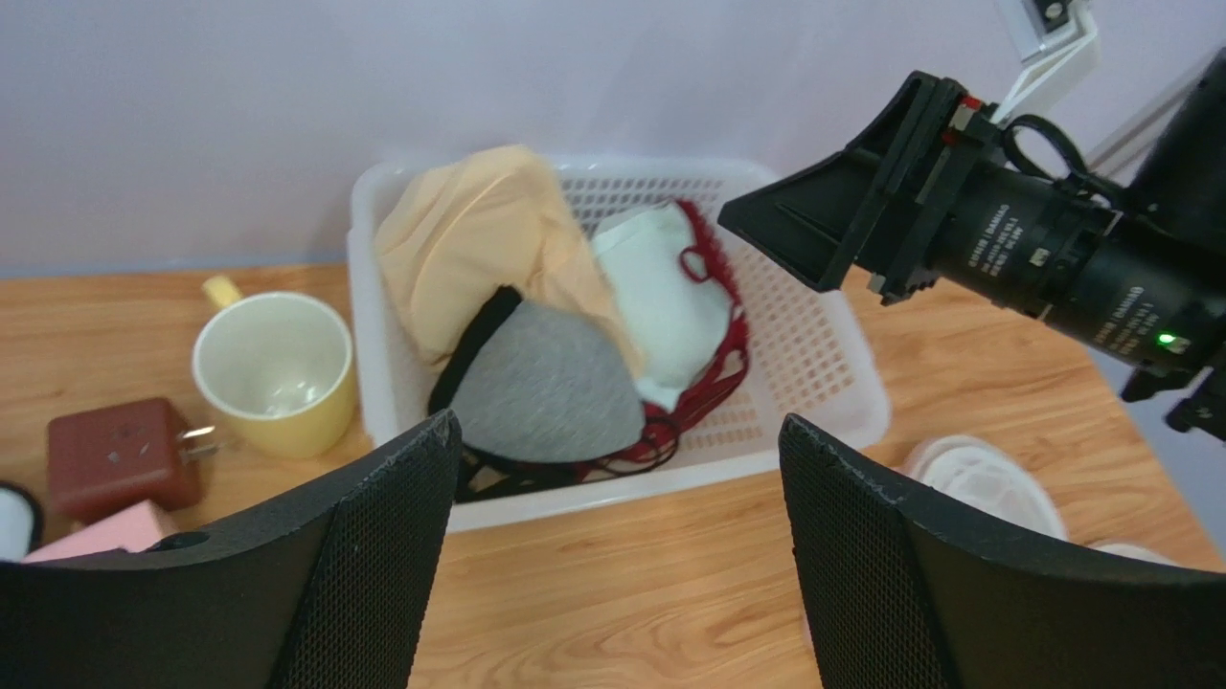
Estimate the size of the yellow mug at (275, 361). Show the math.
Real size ≈ 9.6 cm
Edges: (263, 450), (286, 292)
Apparent size = √((286 - 263)² + (450 - 292)²) = 160 px
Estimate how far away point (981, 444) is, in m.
0.560
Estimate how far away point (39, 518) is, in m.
0.352
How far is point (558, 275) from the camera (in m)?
0.472
